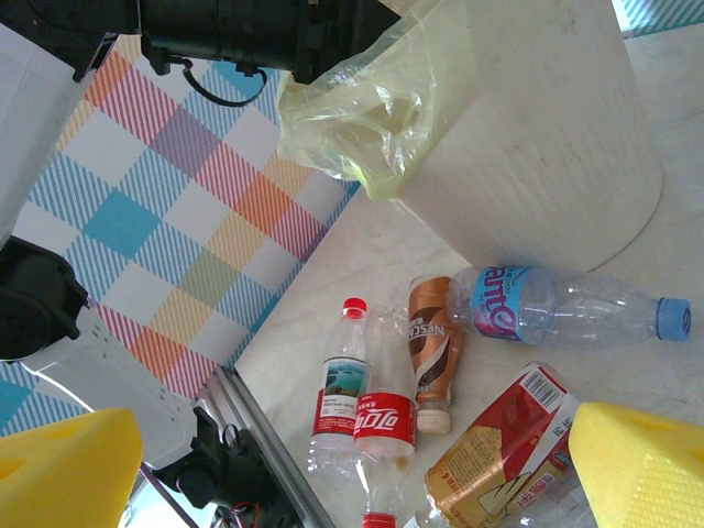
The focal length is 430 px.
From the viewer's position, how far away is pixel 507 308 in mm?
384

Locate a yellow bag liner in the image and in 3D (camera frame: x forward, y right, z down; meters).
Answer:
(363, 122), at (0.296, 0.011, -0.098)

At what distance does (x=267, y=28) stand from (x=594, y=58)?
0.23m

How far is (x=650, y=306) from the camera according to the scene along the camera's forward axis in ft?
1.06

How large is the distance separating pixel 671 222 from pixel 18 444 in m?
0.48

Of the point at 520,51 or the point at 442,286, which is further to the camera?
the point at 442,286

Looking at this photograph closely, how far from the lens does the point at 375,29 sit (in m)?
0.29

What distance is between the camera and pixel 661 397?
325 millimetres

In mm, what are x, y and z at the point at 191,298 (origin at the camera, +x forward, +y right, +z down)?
(797, -286, 61)

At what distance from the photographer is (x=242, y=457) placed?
0.57 m

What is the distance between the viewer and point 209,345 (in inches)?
32.91

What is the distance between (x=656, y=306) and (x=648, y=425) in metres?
0.30

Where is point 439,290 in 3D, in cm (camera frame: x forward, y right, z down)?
(47.1, 10.1, 2.8)

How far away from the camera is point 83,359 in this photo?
39.5cm

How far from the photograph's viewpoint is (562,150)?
32.4 cm

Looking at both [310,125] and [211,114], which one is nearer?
[310,125]

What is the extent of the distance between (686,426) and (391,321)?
0.44 metres
